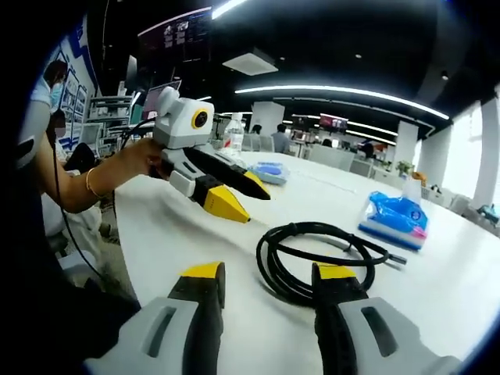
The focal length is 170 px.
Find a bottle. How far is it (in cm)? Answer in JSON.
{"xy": [233, 133], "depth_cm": 46.2}
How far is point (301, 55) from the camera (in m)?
2.571
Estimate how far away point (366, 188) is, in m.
0.622
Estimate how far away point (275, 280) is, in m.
0.132
